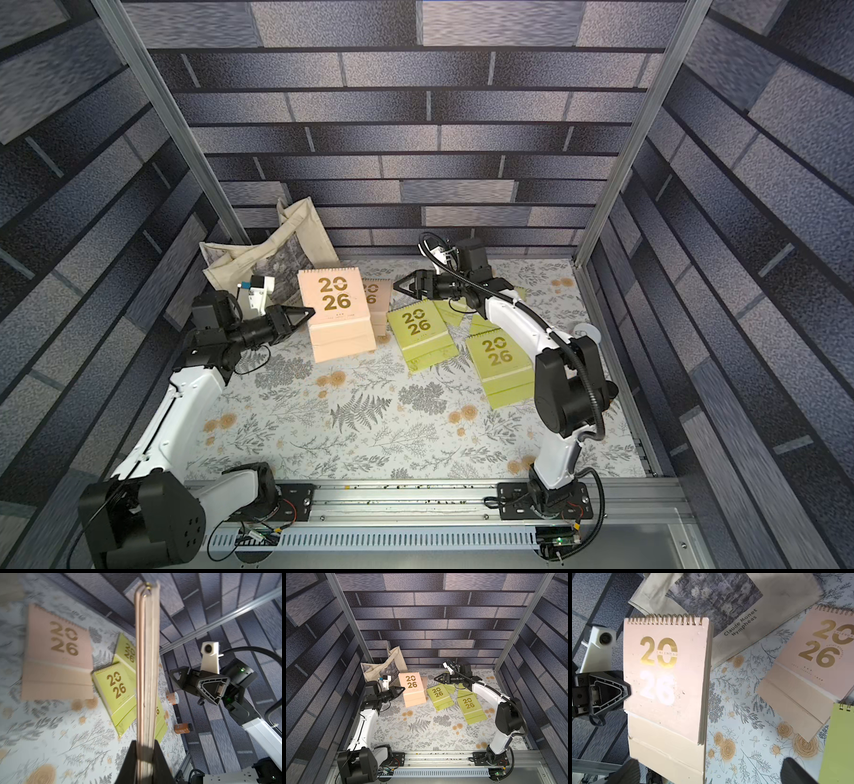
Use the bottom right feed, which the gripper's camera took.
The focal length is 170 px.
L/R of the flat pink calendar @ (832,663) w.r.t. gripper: Right.
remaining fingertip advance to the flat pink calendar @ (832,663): 20.7 centimetres.
